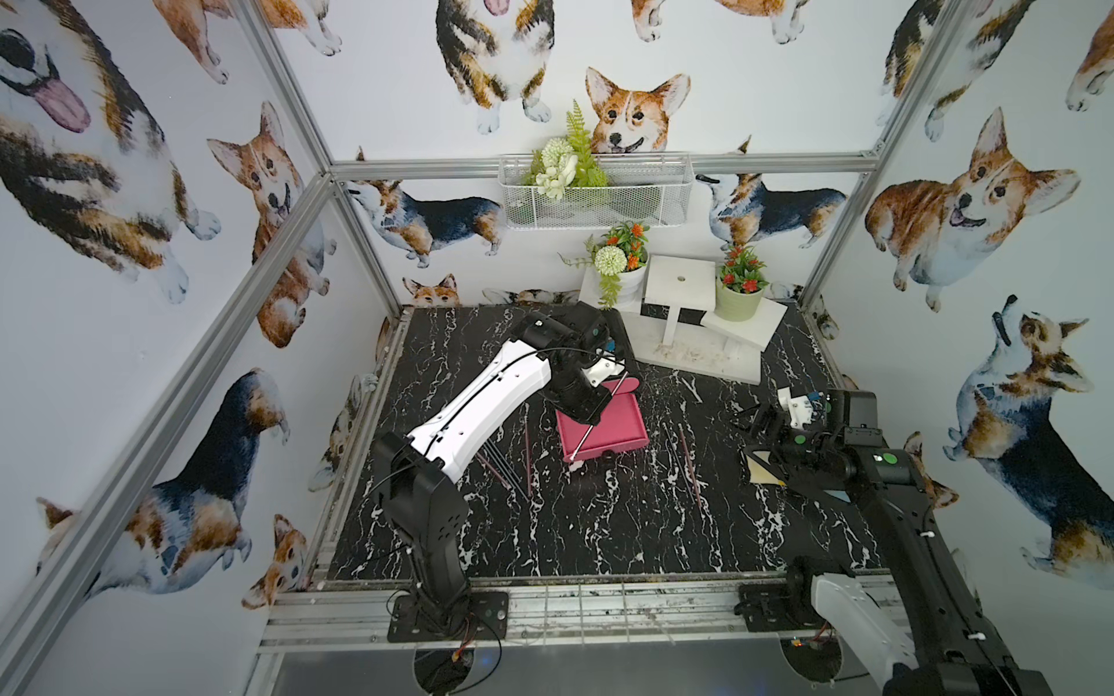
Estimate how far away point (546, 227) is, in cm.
93.1
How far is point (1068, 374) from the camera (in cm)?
60.7
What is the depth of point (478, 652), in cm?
71.7
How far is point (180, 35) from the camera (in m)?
0.608
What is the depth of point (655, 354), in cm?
111.0
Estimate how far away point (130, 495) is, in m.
0.491
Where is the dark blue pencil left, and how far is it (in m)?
(513, 478), 0.914 m
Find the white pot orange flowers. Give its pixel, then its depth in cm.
(619, 260), 87.6 cm
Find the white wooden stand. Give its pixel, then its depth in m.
(691, 335), 1.141 m
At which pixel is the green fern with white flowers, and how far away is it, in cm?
(562, 163), 80.3 cm
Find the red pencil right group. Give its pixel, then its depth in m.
(691, 474), 0.917 m
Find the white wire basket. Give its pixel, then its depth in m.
(647, 183), 0.955 m
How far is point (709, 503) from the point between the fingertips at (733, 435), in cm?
19.5
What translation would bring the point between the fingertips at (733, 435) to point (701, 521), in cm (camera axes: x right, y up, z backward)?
-3.4, -19.0, -8.8
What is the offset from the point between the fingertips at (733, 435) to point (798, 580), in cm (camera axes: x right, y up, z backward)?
7.0, -20.8, 9.3
